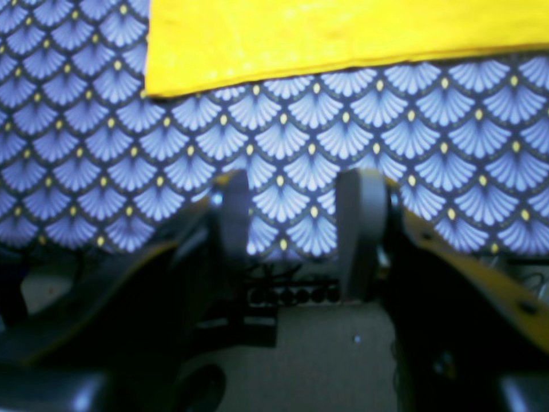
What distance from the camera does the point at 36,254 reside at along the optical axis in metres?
0.211

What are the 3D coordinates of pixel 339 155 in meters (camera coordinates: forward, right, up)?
(0.185, 0.039, 0.030)

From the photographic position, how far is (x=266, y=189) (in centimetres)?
18.8

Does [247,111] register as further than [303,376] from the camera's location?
No

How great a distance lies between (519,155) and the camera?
0.168 m

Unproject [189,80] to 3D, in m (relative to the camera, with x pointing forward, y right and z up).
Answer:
(0.207, -0.055, 0.081)

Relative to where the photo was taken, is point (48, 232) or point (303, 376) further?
point (303, 376)

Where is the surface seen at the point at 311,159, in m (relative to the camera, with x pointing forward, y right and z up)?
(0.187, 0.023, 0.028)

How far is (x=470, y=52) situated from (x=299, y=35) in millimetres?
106

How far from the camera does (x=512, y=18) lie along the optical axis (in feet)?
0.586

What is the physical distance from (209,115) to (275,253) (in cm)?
9.8

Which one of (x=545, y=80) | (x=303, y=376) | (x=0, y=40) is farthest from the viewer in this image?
(x=303, y=376)

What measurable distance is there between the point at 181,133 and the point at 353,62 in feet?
0.383

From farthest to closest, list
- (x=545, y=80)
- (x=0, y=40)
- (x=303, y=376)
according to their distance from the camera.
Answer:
(x=303, y=376) → (x=0, y=40) → (x=545, y=80)

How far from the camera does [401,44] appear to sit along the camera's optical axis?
187 millimetres

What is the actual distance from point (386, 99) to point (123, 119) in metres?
0.170

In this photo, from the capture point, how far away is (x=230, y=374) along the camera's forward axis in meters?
0.832

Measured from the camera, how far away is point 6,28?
9.36 inches

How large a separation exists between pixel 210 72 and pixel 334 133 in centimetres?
9.0

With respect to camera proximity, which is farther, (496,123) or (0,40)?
(0,40)

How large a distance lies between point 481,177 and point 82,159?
248mm

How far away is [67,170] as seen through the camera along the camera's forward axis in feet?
0.695

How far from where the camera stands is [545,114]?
0.553 feet
